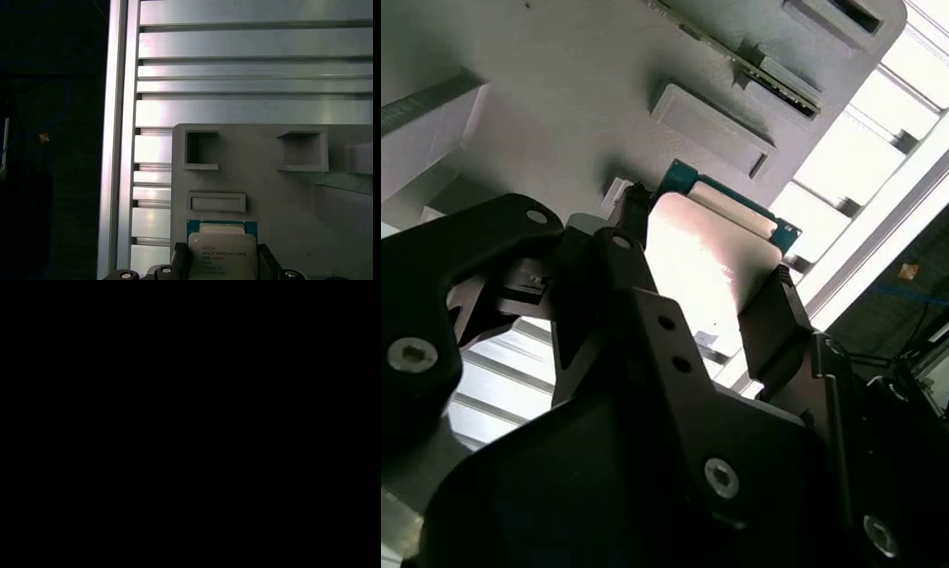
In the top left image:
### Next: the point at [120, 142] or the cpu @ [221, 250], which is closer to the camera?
The cpu @ [221, 250]

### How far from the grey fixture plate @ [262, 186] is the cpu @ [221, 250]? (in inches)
Roughly 4.8 in

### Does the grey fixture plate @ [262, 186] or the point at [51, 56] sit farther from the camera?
The point at [51, 56]

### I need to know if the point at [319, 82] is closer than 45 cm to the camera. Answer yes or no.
Yes

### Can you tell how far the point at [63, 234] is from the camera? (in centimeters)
Roughly 108.3 cm

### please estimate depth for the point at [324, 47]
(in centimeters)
Roughly 24.4 cm

